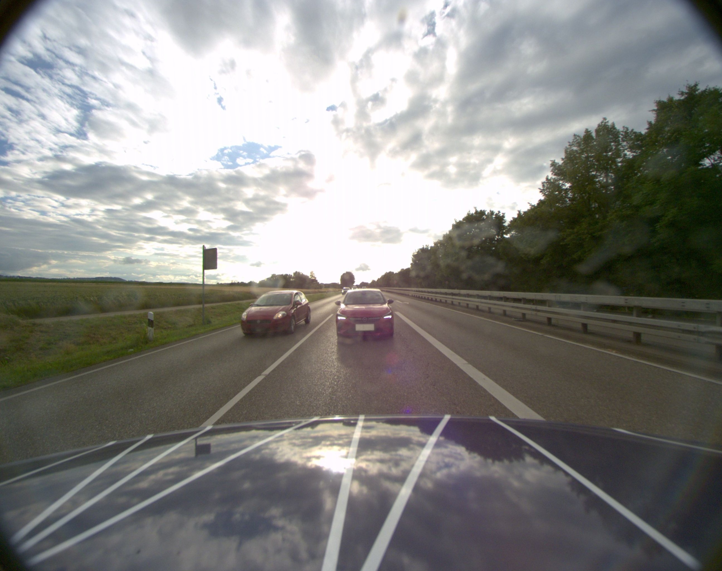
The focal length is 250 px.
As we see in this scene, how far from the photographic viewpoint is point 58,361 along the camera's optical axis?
22.4 ft

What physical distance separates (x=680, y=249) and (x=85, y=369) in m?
25.5

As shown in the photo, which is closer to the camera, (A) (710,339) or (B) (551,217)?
(A) (710,339)

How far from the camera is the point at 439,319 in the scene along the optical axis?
11984 millimetres

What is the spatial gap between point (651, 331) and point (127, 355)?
40.2ft

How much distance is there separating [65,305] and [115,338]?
269 inches

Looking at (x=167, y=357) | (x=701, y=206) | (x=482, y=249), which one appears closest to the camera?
(x=167, y=357)

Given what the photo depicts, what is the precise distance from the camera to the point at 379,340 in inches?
301

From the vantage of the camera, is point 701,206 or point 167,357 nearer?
point 167,357

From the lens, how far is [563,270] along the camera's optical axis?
76.4 ft

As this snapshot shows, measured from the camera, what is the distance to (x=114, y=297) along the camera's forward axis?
1727cm

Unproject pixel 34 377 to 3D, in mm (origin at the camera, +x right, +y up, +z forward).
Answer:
(-6570, -1773, 5082)

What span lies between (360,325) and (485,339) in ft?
12.4

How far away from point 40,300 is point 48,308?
2.72m

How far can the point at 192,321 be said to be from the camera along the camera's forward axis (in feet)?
38.9

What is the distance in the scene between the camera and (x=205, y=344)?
7966 millimetres

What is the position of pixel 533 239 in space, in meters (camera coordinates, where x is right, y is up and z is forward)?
(14.00, 4.03, 20.83)

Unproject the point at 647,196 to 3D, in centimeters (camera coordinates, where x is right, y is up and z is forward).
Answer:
(1502, 481, 1334)

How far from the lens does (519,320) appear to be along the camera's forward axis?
10.7 metres

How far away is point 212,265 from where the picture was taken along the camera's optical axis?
12.1 metres

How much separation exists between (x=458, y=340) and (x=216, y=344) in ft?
24.5

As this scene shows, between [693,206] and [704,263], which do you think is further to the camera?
[704,263]

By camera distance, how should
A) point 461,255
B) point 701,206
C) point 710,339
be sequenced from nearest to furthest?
point 710,339
point 701,206
point 461,255
